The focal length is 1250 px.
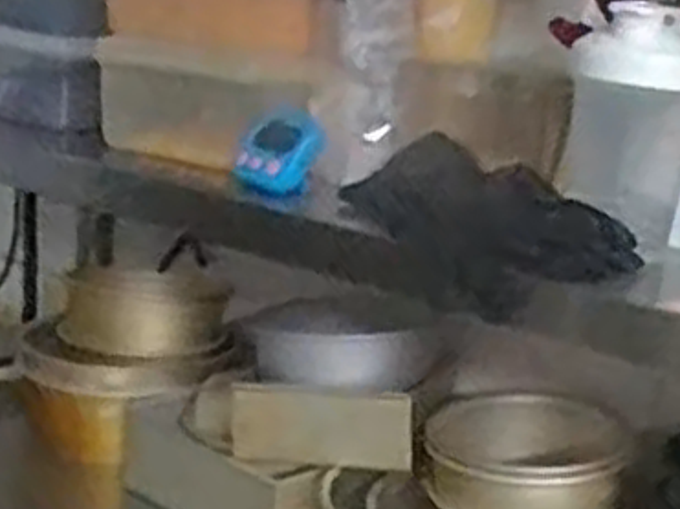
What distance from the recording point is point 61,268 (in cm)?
136.2

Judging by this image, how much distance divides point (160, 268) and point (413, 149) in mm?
488

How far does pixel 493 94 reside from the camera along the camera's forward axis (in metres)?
0.905

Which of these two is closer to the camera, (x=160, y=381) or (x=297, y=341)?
(x=297, y=341)

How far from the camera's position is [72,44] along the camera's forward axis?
1.100m

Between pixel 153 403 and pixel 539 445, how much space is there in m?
0.359

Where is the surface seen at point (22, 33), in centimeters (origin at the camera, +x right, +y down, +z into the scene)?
(-27.2, -19.0, 111.4)

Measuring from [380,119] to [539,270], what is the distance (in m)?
0.218

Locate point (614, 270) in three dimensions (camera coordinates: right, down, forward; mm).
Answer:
(173, 10, 780)

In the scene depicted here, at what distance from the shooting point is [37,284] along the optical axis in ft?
4.612

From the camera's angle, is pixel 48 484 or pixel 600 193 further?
pixel 48 484

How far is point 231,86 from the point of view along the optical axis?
959 mm

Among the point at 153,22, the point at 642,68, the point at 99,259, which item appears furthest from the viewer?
the point at 99,259

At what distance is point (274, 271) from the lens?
1263 millimetres

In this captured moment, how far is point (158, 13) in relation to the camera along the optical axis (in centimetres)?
100.6

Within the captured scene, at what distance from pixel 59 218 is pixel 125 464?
0.932ft

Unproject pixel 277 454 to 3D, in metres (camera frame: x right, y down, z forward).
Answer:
(-0.052, 0.168, 1.049)

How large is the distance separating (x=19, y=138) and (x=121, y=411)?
0.272m

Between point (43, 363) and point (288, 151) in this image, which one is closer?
point (288, 151)

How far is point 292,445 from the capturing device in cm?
104.5

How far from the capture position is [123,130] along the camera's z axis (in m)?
1.029

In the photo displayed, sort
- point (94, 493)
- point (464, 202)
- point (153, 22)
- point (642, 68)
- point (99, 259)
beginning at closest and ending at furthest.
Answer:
point (642, 68)
point (464, 202)
point (153, 22)
point (94, 493)
point (99, 259)

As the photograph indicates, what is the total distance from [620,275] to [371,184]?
0.702 feet
